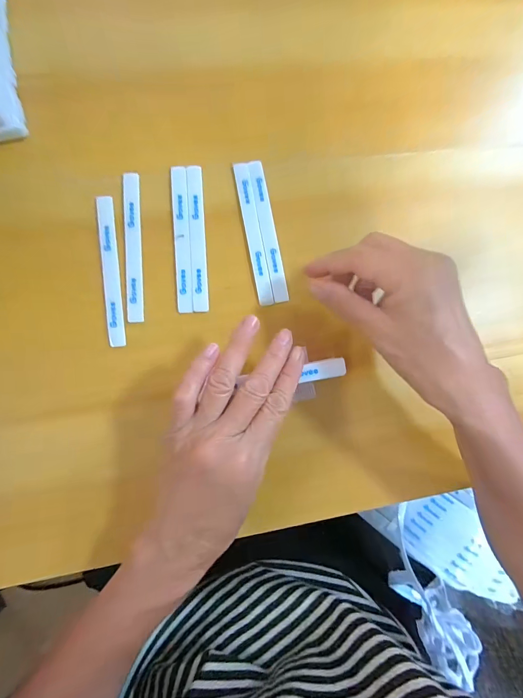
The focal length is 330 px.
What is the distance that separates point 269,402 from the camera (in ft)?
0.706

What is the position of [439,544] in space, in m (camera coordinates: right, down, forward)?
(0.207, 0.228, 0.386)

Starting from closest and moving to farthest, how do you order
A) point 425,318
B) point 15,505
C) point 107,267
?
point 425,318 → point 107,267 → point 15,505

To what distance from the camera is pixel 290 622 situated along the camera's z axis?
285 millimetres

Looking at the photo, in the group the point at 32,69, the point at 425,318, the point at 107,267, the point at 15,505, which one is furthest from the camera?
the point at 32,69

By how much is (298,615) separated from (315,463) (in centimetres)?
13.5

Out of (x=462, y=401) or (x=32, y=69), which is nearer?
(x=462, y=401)

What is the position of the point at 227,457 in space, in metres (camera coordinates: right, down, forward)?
(-0.019, 0.062, 0.189)

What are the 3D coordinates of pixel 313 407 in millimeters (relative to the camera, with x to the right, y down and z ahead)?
(44, 50, 283)

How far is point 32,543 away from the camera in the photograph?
1.213 feet

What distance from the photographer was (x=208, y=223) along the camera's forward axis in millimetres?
274

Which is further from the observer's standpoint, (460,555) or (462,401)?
(460,555)

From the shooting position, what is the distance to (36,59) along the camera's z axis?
1.412ft

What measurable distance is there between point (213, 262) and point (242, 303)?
41 millimetres

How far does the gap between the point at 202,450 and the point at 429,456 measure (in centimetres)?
20.0

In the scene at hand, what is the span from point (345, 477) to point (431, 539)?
0.692 ft

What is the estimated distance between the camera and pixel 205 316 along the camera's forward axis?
0.270m

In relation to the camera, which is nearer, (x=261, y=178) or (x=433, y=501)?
(x=261, y=178)

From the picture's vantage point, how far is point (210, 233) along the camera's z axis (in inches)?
10.78

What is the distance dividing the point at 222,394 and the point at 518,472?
0.197 m

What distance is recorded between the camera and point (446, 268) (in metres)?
0.200

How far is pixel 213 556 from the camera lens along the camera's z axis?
0.209 metres

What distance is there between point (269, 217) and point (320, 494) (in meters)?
0.232
